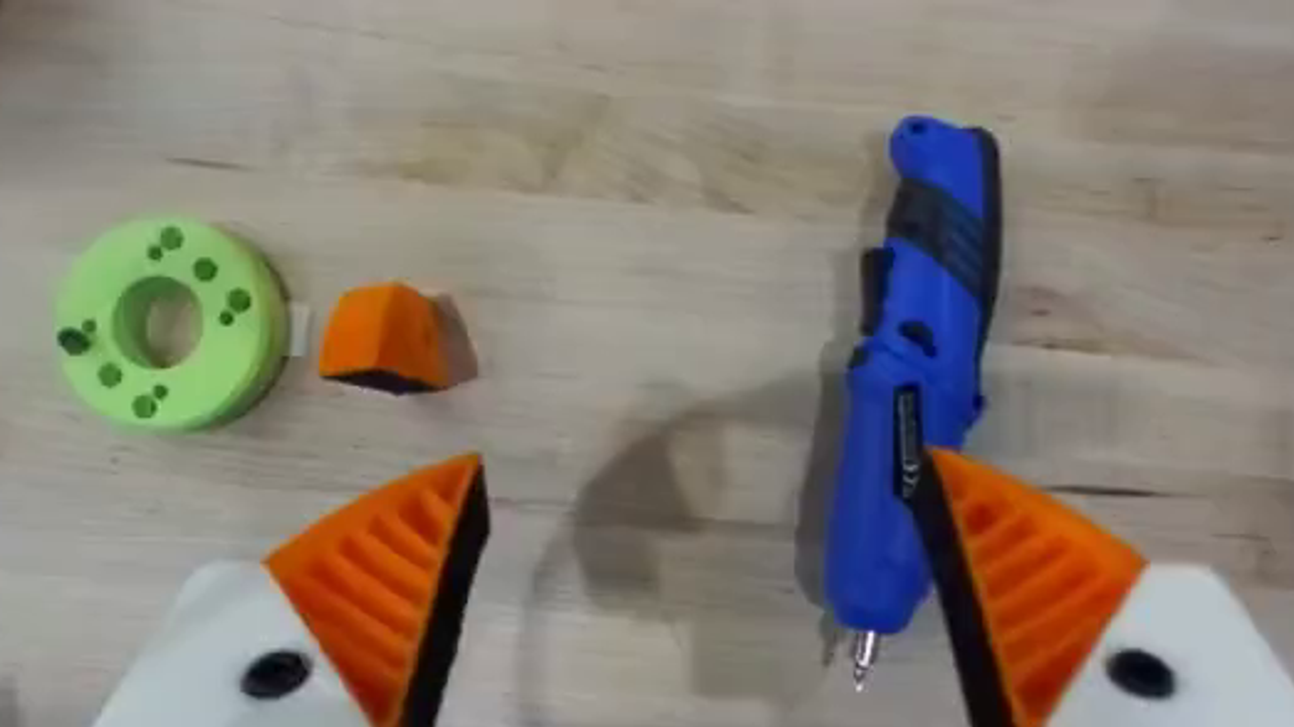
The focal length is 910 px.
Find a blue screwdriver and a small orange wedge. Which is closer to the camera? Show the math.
Blue screwdriver: at (904, 372), depth: about 34.7 cm
Small orange wedge: at (387, 335), depth: about 31.4 cm
Comparison: 31.4 < 34.7
Closer to the camera: small orange wedge
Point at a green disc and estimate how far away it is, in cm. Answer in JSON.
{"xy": [167, 322], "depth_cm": 38.6}
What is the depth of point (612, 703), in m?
0.384
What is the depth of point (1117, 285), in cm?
38.9
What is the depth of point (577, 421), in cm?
38.8
